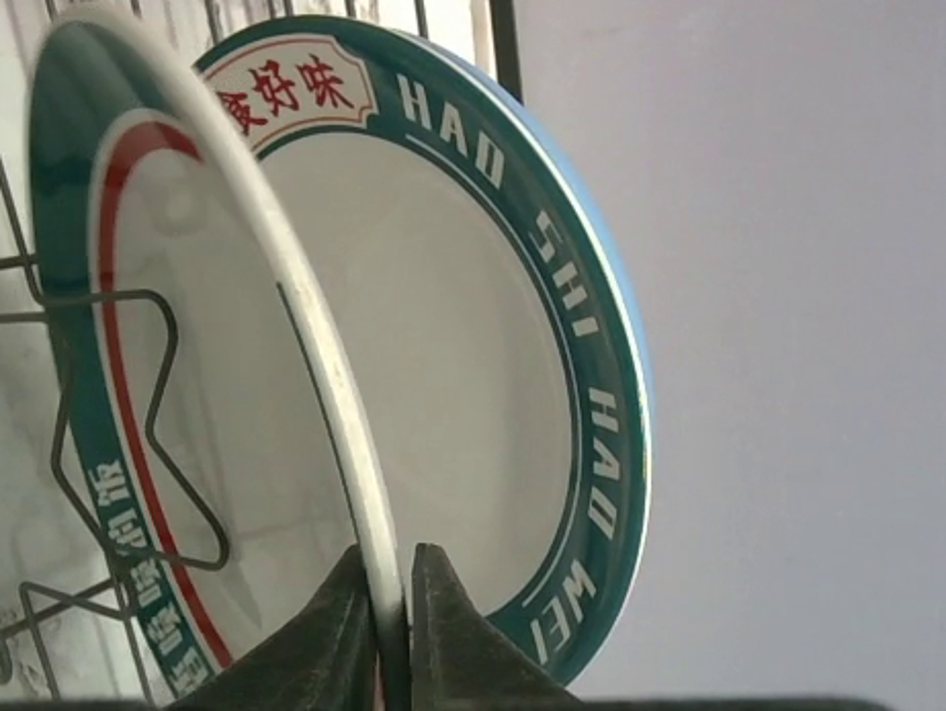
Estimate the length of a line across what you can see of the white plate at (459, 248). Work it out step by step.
True size ≈ 15.2 cm
Edges: (347, 21), (607, 631)
Apparent size = √((607 - 347)² + (631 - 21)²) = 663 px
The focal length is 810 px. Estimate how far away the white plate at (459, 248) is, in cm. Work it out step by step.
Distance = focal length · true size / apparent size = 810 · 15.2 / 663 = 18.6 cm
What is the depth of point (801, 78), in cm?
38.3
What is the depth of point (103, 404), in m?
0.251
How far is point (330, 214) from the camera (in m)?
0.220
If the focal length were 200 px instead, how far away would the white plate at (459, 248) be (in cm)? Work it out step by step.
Distance = focal length · true size / apparent size = 200 · 15.2 / 663 = 4.6 cm
